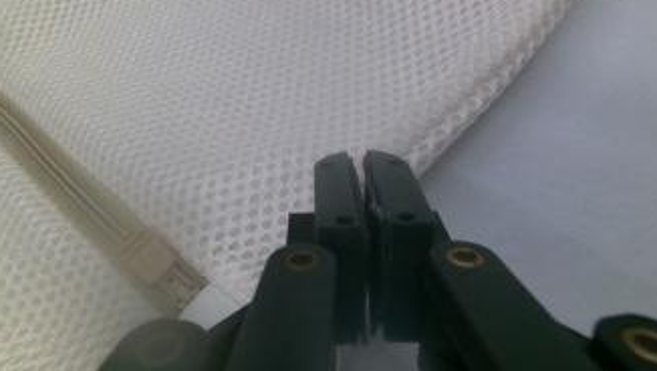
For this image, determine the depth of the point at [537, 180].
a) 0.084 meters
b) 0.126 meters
b
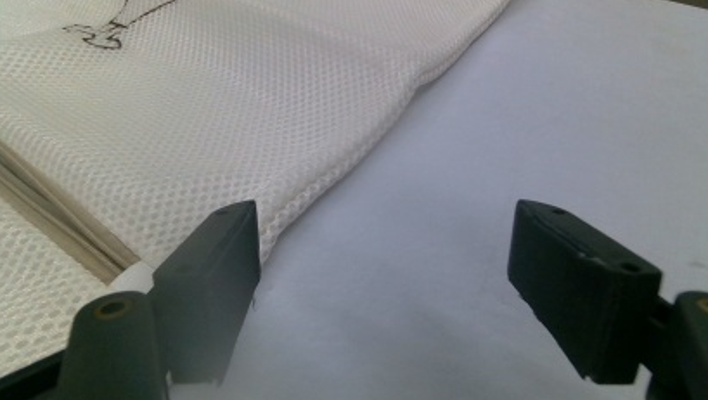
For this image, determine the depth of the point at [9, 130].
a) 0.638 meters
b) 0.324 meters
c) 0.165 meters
c
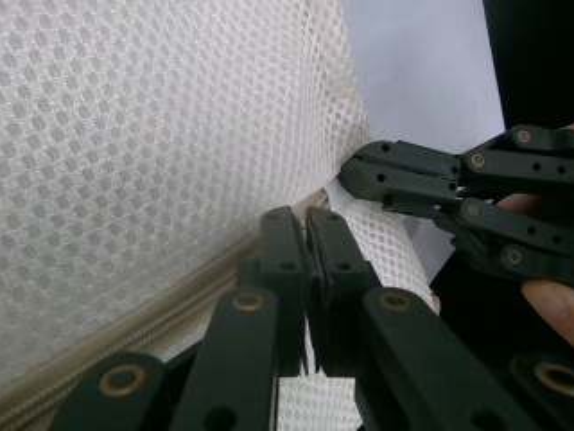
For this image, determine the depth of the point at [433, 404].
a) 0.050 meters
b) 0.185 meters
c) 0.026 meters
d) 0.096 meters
a
